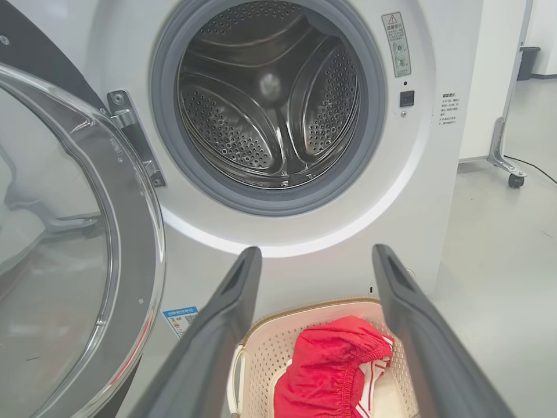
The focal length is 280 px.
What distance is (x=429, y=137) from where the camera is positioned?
1.386 feet

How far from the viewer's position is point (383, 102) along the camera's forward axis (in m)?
0.411

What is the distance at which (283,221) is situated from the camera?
0.516 m

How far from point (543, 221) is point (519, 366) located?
2.499ft

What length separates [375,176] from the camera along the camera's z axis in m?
0.475

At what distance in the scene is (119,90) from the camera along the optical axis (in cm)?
39.7

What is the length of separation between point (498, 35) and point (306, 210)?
0.993m

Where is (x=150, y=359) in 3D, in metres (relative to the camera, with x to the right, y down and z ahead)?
(-0.253, 0.299, 0.573)

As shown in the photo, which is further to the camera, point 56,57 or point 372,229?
point 372,229

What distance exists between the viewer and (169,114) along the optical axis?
0.421m

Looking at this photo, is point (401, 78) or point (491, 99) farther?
point (491, 99)

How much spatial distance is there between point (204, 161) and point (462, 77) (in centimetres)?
40.1

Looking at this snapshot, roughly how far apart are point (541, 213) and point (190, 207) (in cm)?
134.5

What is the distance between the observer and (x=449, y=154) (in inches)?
17.30

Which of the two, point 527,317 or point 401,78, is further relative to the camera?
point 527,317

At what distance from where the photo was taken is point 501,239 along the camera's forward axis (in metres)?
0.895

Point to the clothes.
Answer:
(330, 371)

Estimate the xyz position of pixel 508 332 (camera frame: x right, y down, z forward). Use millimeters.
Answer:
(547, 295, 592)
